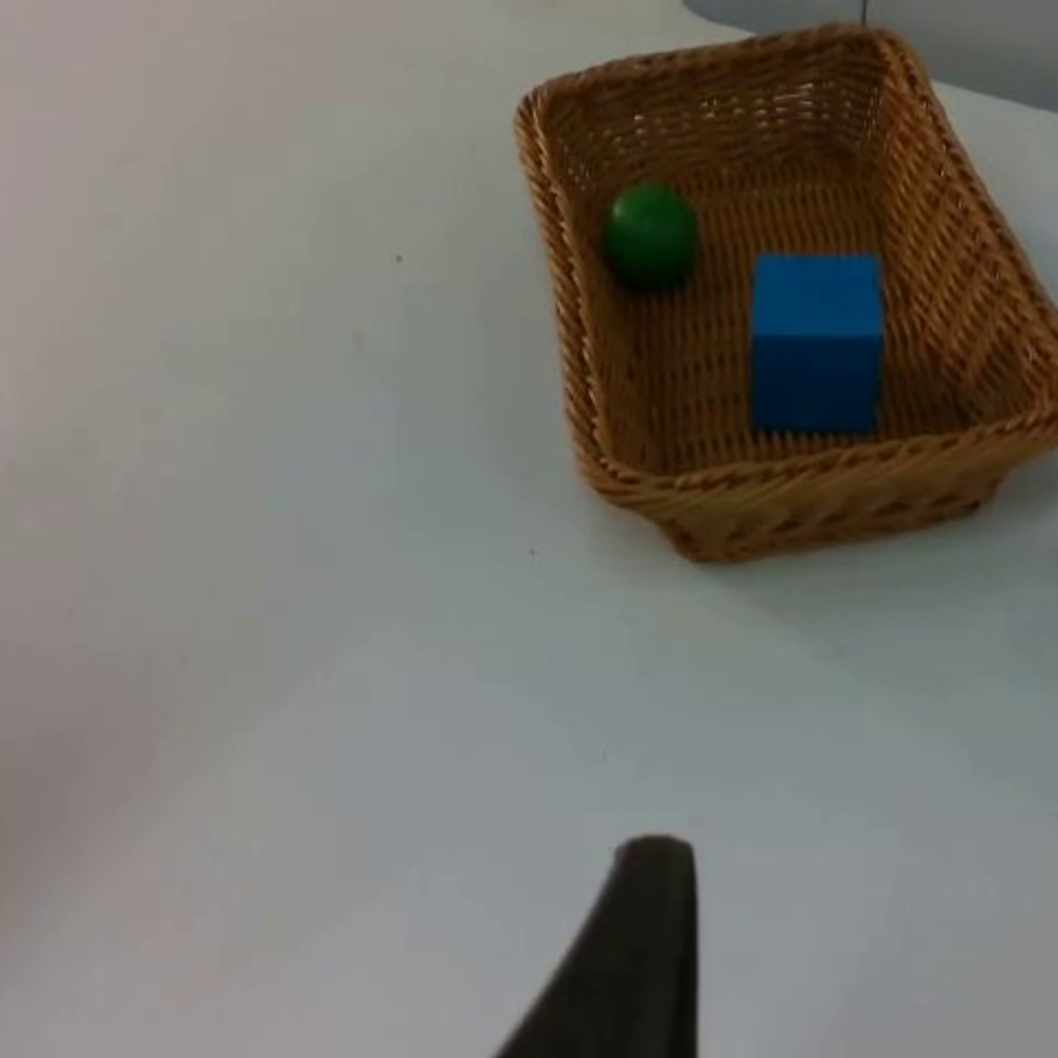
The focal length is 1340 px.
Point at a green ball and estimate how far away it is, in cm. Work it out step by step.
Location: (651, 225)
Edge pixels: (650, 184), (650, 289)
Apparent size = 289 − 184 = 105 px
Physical size ≈ 4.6 cm
Depth = focal length × physical size / apparent size = 1340 × 4.6 / 105 = 58.7 cm
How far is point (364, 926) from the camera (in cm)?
42.8
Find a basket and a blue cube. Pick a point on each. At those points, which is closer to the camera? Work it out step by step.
Basket: at (807, 142), depth ≈ 67.7 cm
Blue cube: at (816, 303), depth ≈ 52.3 cm
Compare the depths: 52.3 < 67.7
Closer to the camera: blue cube
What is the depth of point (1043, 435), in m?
0.473
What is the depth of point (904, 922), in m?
0.426
